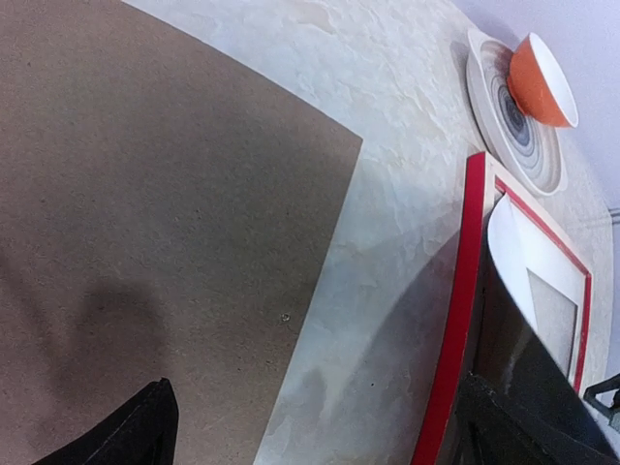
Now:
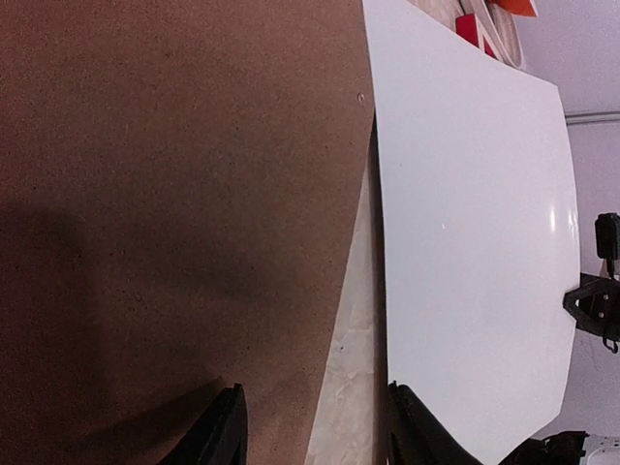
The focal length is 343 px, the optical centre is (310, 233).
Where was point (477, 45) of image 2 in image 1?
[482, 195]
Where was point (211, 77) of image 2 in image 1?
[134, 324]
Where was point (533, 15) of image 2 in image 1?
[569, 126]
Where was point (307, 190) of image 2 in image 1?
[218, 402]
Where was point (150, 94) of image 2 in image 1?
[90, 339]
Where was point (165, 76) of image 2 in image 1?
[99, 326]
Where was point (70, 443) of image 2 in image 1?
on the gripper
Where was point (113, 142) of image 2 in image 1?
[69, 370]
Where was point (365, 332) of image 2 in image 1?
out of view
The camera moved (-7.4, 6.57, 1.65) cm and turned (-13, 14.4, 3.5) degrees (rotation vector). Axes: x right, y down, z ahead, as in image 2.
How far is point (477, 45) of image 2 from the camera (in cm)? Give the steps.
Match in image 1: (482, 195)
Lens distortion: too large to triangulate
Depth by eye: about 23.7 cm
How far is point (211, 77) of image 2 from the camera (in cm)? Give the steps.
Match in image 1: (134, 324)
Lens distortion: too large to triangulate
Depth by eye: about 9.7 cm
